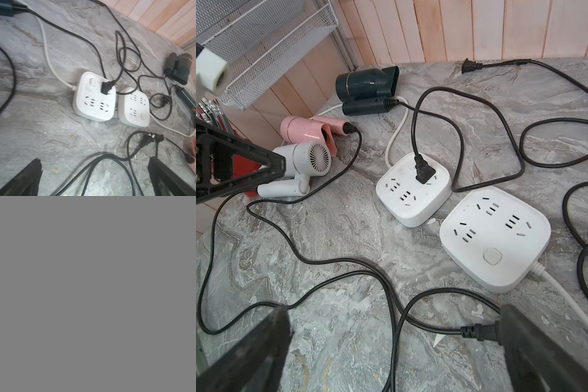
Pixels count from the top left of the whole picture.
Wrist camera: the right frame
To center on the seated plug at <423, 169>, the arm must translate right.
